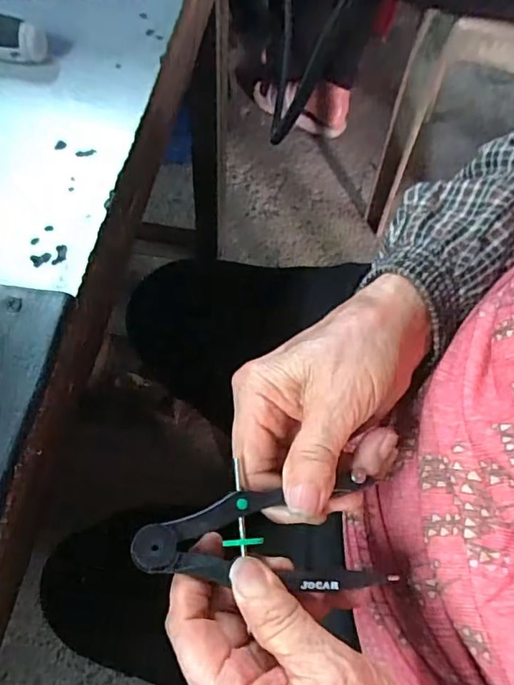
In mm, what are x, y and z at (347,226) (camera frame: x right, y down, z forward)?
(197, -246, 1210)

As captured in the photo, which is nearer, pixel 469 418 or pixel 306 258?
pixel 469 418

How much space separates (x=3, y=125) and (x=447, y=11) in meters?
0.809

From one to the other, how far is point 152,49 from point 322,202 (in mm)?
926

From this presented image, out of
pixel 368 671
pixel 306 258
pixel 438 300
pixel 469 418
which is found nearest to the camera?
pixel 368 671

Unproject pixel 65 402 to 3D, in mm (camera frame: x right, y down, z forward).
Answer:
(-189, 61, 497)

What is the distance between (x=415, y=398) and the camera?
0.951ft

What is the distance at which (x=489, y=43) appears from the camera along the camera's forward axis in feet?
2.804

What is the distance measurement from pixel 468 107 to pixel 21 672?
156.6cm

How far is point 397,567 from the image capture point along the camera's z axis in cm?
27.3

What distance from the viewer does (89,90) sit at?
34.9cm

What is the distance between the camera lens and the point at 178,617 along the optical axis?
193 millimetres

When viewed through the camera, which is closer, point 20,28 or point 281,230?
point 20,28

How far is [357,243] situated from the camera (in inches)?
46.47

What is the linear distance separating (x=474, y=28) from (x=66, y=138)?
76.9 centimetres

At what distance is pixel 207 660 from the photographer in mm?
180

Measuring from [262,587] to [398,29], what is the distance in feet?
4.703

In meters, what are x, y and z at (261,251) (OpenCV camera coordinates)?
(0.007, -0.188, 1.165)

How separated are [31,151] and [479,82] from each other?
1.374m

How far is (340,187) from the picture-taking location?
1285mm

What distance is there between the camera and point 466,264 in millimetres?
279

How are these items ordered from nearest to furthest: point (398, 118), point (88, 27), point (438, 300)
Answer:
1. point (438, 300)
2. point (88, 27)
3. point (398, 118)

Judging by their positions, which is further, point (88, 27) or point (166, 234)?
point (166, 234)
